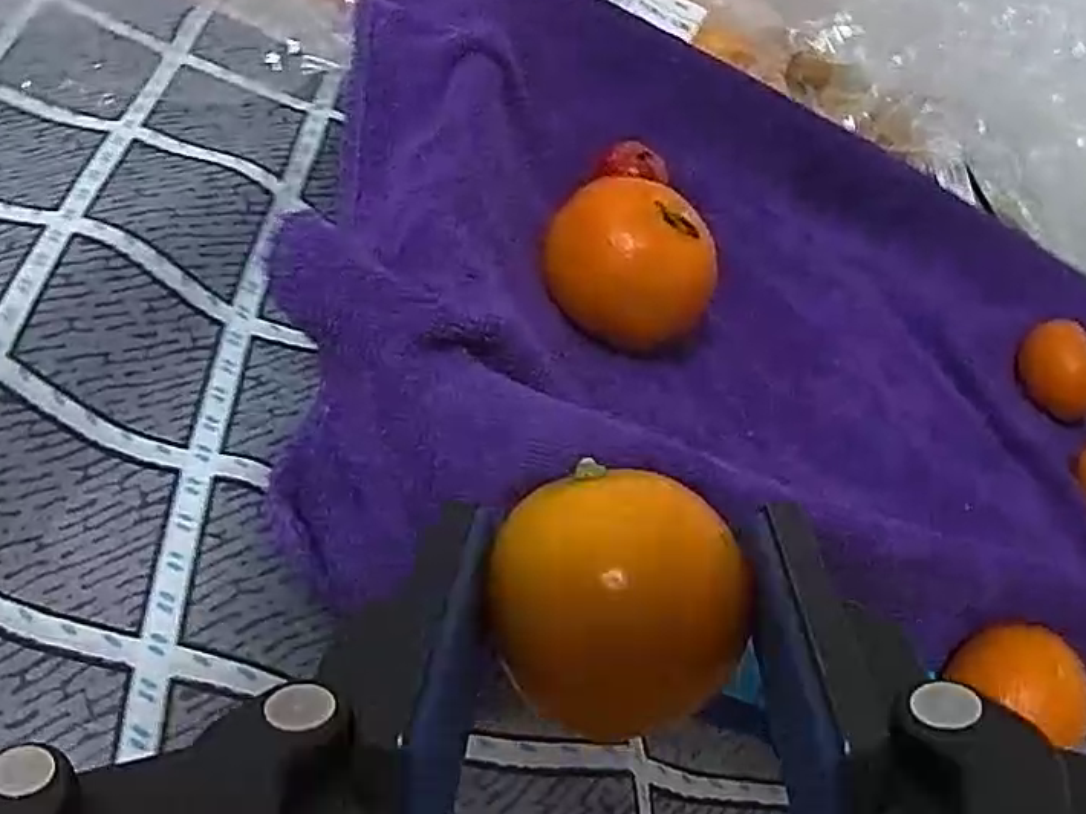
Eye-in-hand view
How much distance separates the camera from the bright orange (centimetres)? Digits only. 9.9
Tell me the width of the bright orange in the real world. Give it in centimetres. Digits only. 3.0
